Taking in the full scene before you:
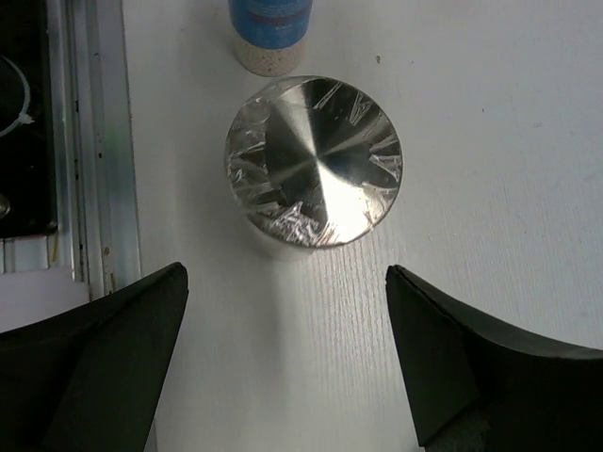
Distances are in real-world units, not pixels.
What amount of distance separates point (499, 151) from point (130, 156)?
306 mm

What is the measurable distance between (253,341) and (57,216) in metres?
0.173

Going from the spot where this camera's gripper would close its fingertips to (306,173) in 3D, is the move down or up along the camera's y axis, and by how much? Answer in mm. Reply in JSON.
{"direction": "up", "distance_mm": 38}

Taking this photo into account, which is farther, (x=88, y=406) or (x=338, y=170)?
(x=338, y=170)

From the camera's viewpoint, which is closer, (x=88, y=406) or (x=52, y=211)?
(x=88, y=406)

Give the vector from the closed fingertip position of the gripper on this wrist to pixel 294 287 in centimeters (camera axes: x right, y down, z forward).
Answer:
(0.1, 2.6, 13.4)

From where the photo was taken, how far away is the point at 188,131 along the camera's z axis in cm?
29.0

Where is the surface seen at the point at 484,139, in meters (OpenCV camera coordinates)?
(0.157, -0.079, 0.315)

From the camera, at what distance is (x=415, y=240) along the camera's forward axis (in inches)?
11.75

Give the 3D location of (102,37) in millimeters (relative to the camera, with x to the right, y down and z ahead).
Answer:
(-163, -159, 298)

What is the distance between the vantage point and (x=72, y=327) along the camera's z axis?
0.266 ft

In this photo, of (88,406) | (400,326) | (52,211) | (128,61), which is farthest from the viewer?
(128,61)

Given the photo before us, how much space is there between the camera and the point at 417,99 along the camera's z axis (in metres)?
0.314

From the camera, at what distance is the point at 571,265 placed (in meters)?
0.309

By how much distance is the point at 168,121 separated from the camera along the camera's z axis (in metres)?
0.290

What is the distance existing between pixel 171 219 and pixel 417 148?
207mm

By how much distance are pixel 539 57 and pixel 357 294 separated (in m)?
0.272

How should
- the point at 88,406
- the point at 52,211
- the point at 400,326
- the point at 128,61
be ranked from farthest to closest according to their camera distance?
1. the point at 128,61
2. the point at 52,211
3. the point at 400,326
4. the point at 88,406

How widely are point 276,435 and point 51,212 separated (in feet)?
0.761

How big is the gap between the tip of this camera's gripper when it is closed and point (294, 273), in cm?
13.7

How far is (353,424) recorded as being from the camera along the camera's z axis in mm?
275

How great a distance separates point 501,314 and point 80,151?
1.179 ft

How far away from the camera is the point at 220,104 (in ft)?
0.969

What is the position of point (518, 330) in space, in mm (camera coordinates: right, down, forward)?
(49, 22, 83)

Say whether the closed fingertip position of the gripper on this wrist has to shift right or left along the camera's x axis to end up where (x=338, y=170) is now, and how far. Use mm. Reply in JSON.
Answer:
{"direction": "right", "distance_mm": 20}

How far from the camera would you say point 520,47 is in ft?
1.084
